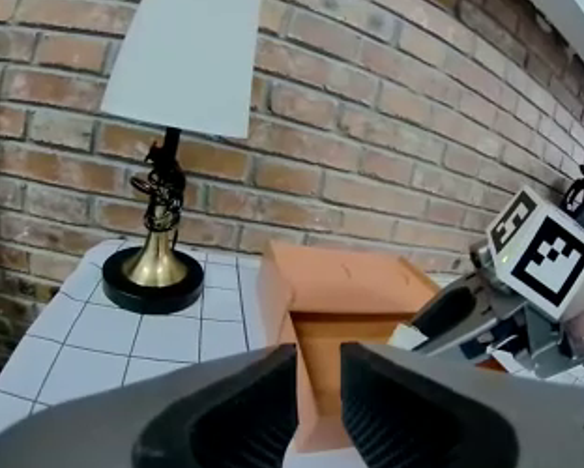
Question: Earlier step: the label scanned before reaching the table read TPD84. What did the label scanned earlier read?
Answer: The label scanned earlier read TPD84.

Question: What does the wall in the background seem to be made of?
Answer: brick

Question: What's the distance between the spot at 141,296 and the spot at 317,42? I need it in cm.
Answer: 43.9 centimetres

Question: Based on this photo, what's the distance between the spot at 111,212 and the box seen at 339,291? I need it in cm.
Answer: 37.6 centimetres

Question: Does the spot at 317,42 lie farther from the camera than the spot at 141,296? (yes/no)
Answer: yes

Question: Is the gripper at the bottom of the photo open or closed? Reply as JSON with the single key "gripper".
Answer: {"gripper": "open"}

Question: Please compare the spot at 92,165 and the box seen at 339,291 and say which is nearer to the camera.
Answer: the box seen at 339,291

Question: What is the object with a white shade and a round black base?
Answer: a table lamp

